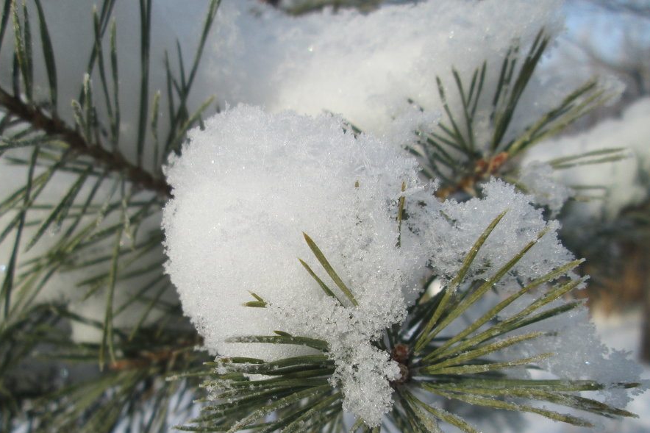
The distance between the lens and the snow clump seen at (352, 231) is 0.117 metres.
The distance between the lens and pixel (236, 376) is 0.118 metres.
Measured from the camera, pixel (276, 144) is 0.128 metres away.
